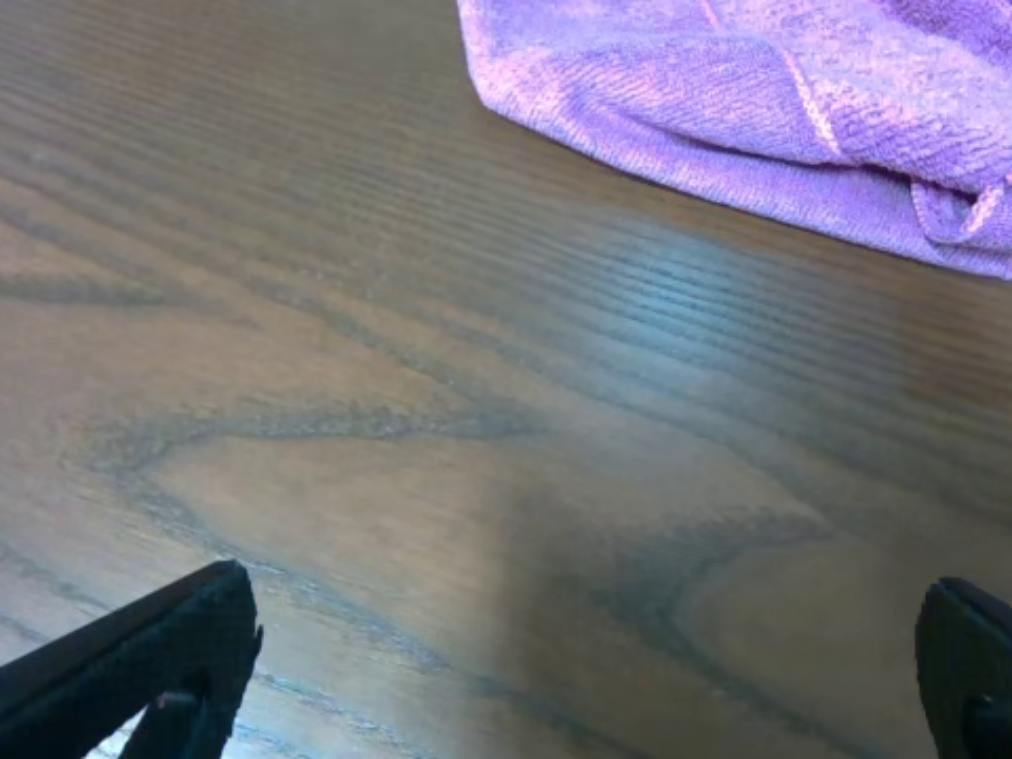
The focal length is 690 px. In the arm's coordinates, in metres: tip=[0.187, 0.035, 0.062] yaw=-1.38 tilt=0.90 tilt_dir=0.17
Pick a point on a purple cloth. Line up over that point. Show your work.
Purple cloth: at (840, 106)
Where the gripper would land: (572, 666)
Error right in the image ≈ 0.074 m
Error up in the image ≈ 0.145 m
Image right, in the arm's axes = (cos(yaw), sin(yaw)) = (cos(-1.38), sin(-1.38)) = (0.190, -0.982)
Image up, in the arm's axes = (-sin(yaw), cos(yaw)) = (0.982, 0.190)
Move = error right × image right + error up × image up = 0.074 × (0.190, -0.982) + 0.145 × (0.982, 0.190) = (0.156, -0.045) m
New position = tip + move = (0.187, 0.035) + (0.156, -0.045) = (0.343, -0.010) m
Length of the move = √(0.156² + (-0.045)²) = 0.162 m
Lined up already (within 0.02 m)? 0.162 ≥ 0.02, so no
